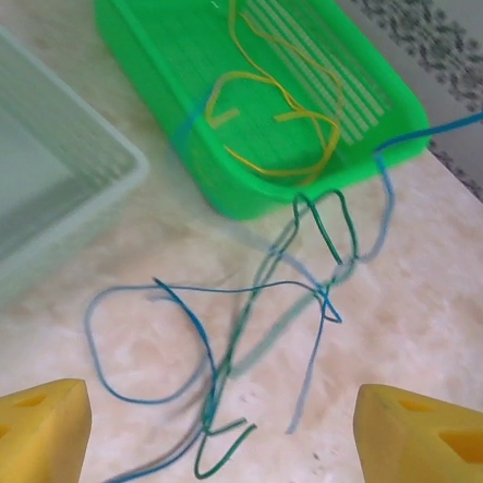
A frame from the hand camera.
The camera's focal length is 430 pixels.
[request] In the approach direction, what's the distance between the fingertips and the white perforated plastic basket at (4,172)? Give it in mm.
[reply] 279
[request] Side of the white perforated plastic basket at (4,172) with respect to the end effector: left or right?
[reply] left
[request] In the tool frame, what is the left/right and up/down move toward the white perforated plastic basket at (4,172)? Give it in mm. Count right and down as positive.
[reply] -184, 30
